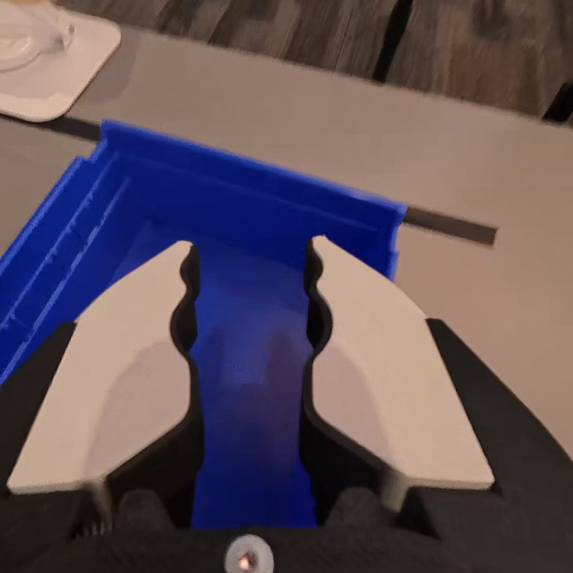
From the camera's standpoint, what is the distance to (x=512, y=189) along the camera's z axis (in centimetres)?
42.2

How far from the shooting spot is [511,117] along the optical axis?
0.467m

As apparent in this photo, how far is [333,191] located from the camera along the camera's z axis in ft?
0.880

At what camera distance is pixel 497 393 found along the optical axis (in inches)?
3.19

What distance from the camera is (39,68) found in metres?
0.426

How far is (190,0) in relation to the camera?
1.690 metres

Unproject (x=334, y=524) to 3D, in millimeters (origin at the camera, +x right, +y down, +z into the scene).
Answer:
(6, 32, 60)

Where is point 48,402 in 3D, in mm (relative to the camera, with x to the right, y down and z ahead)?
(-43, 20, 73)

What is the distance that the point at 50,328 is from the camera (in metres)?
0.272

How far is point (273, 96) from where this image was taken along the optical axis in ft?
1.467

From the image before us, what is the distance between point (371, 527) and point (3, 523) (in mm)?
50

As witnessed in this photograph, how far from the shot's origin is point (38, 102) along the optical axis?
40.6 centimetres

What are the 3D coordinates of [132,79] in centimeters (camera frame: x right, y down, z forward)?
(-17.1, -22.9, 43.8)
